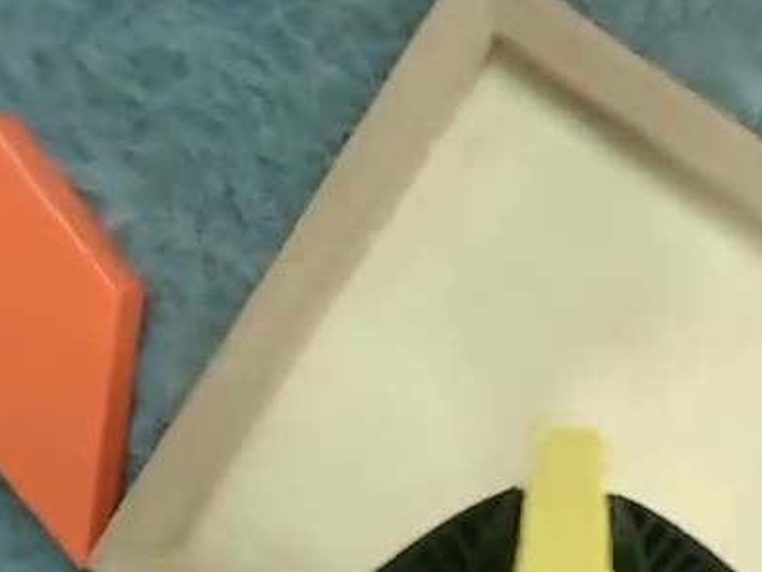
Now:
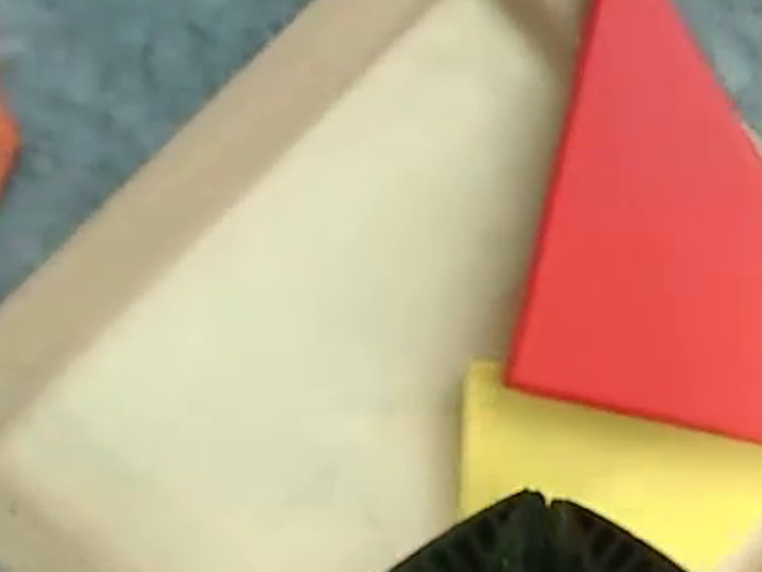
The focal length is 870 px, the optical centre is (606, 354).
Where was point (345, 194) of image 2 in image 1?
[419, 286]
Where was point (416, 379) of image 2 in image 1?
[510, 436]
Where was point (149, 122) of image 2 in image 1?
[246, 253]
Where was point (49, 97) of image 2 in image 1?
[160, 248]
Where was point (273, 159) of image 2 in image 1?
[353, 270]
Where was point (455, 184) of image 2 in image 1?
[513, 257]
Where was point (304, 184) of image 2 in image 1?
[383, 285]
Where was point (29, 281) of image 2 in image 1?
[179, 411]
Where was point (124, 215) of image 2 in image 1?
[242, 342]
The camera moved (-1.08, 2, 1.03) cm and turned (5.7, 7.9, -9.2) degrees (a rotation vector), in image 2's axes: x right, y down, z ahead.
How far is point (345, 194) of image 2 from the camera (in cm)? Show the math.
Same point in image 1: (419, 286)
Lens distortion: small
Corrected for the turn = (419, 286) rotated by (-5.7, -7.9, 9.2) degrees = (297, 332)
Disparity in y = 332 - 194 = 138 px
Pixels from centre = 332 - 354 = -22 px
Depth = (focal length · move down - pixels from centre · move ahead) / disparity = (870 · 2 - (-22) · 1.03) / 138 = (1740 - (-22.66)) / 138 = 1762.66 / 138 = 12.8 cm
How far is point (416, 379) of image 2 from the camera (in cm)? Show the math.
Same point in image 1: (510, 436)
Lens distortion: small
Corrected for the turn = (510, 436) rotated by (-5.7, -7.9, 9.2) degrees = (364, 500)
Disparity in y = 500 - 379 = 121 px
Pixels from centre = 500 - 354 = 146 px
Depth = (focal length · move down - pixels from centre · move ahead) / disparity = (870 · 2 - 146 · 1.03) / 121 = (1740 - 150.38) / 121 = 1589.62 / 121 = 13.1 cm
